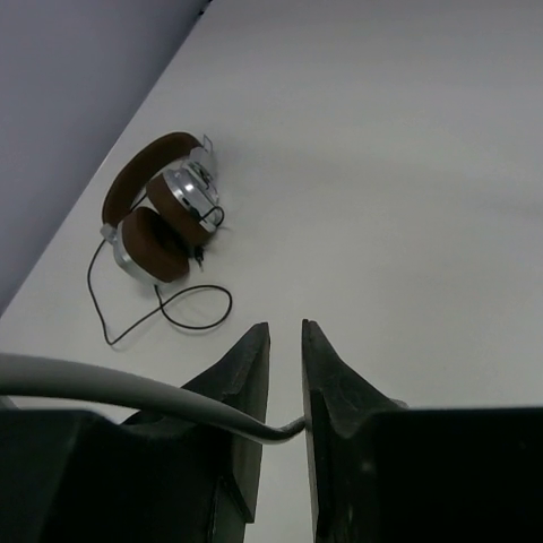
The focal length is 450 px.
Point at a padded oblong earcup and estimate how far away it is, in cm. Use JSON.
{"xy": [154, 248], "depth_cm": 41.9}
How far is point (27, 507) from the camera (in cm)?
3.0
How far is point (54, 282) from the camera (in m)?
0.58
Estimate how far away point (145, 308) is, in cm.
47.3
